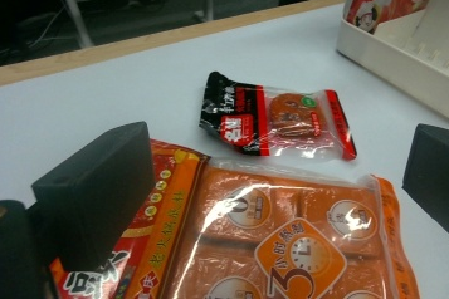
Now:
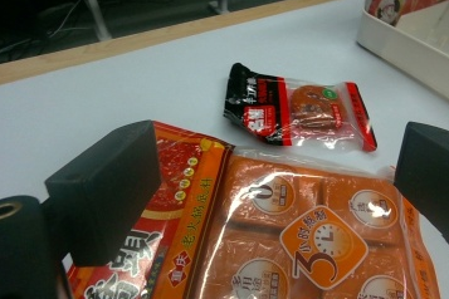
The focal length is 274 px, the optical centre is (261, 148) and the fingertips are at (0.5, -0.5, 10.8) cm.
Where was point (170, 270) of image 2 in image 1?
[136, 293]
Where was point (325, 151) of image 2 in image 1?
[304, 160]
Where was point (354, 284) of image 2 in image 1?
out of view
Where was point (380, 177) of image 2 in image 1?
[360, 187]
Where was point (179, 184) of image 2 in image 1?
[150, 198]
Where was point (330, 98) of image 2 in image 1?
[309, 106]
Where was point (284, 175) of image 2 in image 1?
[261, 186]
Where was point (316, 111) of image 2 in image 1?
[294, 119]
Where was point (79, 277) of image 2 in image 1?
out of view
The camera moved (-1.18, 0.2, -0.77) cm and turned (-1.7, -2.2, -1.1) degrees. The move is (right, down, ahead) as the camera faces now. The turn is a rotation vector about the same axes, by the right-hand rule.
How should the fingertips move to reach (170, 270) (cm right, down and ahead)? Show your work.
Match in image 1: (136, 293)
Lens distortion: small
With the camera's turn undone = (136, 293) rotated by (1.7, 2.2, 1.1) degrees = (148, 278)
Shift in x = 148 - 170 = -22 px
Pixels from centre = 148 - 261 = -113 px
Depth = (focal length × move right - pixels from centre × move ahead) / shift = (274 × (-1.18) - (-113) × (-0.77)) / (-22) = (-323.32 - 87.01) / (-22) = -410.33 / (-22) = 18.7 cm
Right of the camera = (x - centre x) × depth / focal length = (170 - 261) × 18.7 / 274 = -6.2 cm
Down from the camera = (y - centre y) × depth / focal length = (270 - 148) × 18.7 / 274 = 8.3 cm
From the fingertips = (right, down, depth) - fingertips = (-6.2, 8.3, 18.7) - (0.5, -0.5, 10.8) = (-6.7, 8.8, 7.9) cm
Would the fingertips close on that exact spot? no
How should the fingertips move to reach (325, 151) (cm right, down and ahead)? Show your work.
Match in image 1: (304, 160)
Lens distortion: small
With the camera's turn undone = (304, 160) rotated by (1.7, 2.2, 1.1) degrees = (315, 153)
Shift in x = 315 - 325 = -10 px
Pixels from centre = 315 - 261 = 54 px
Depth = (focal length × move right - pixels from centre × move ahead) / shift = (274 × (-1.18) - 54 × (-0.77)) / (-10) = (-323.32 - (-41.58)) / (-10) = -281.74 / (-10) = 28.2 cm
Right of the camera = (x - centre x) × depth / focal length = (325 - 261) × 28.2 / 274 = 6.6 cm
Down from the camera = (y - centre y) × depth / focal length = (151 - 148) × 28.2 / 274 = 0.3 cm
From the fingertips = (right, down, depth) - fingertips = (6.6, 0.3, 28.2) - (0.5, -0.5, 10.8) = (6.1, 0.8, 17.4) cm
Would the fingertips close on that exact spot? no
